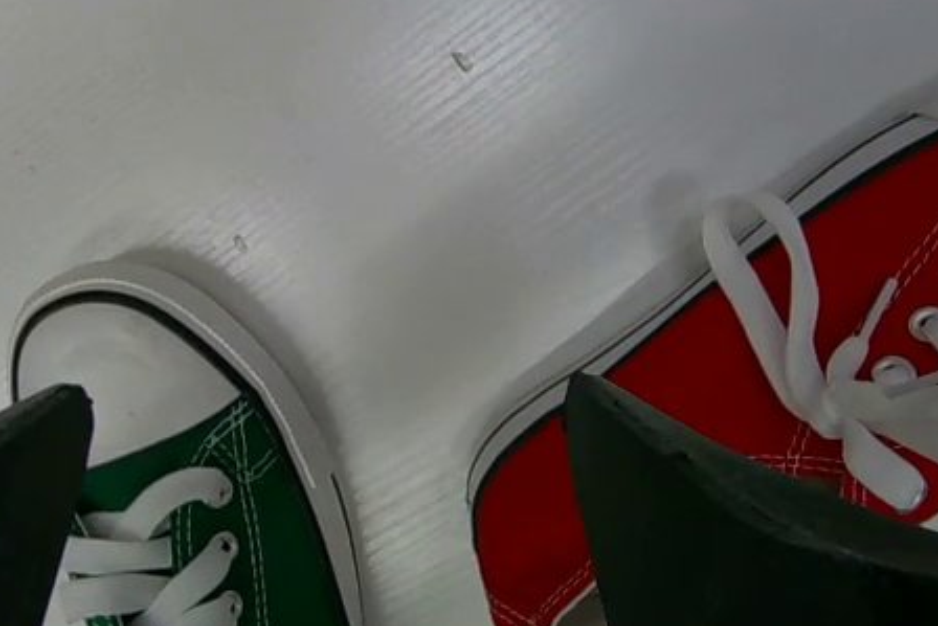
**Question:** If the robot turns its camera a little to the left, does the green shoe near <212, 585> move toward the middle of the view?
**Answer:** yes

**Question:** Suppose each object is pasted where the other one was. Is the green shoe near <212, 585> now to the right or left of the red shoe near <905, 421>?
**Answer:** right

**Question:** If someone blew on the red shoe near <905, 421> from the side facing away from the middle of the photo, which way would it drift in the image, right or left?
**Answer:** left

